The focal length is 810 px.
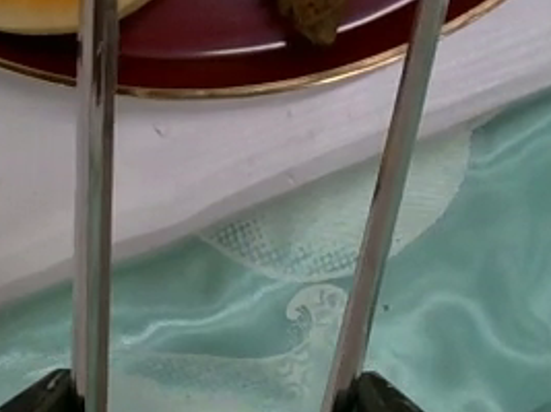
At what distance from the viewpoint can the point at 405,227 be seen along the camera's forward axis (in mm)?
247

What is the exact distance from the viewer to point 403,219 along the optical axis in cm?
24.6

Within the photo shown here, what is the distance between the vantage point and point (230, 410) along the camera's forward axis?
254mm

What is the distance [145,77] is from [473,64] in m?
0.099

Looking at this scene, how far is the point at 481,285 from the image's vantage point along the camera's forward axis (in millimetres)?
255

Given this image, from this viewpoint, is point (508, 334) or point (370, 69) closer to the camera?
point (370, 69)

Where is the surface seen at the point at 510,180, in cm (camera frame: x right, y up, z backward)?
(7.1, 0.7, -24.8)

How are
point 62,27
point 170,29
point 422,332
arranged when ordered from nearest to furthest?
point 62,27, point 170,29, point 422,332

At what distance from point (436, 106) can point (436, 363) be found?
0.267 feet

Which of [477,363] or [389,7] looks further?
[477,363]

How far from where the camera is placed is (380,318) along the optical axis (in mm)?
253

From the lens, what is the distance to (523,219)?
0.828ft

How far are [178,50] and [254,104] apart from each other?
29mm

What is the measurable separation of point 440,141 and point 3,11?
12.6cm

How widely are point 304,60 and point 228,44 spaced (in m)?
0.023

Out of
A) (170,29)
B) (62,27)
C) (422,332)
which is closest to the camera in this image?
(62,27)

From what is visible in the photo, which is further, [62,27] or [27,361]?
[27,361]

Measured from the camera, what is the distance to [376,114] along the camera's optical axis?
0.250m

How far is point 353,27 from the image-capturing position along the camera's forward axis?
232mm

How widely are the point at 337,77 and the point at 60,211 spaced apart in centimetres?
9.2

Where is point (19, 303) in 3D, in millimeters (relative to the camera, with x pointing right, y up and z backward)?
(-78, -30, -241)

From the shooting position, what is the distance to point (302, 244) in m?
0.243

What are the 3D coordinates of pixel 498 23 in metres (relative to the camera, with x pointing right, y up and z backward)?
(0.066, 0.053, -0.250)
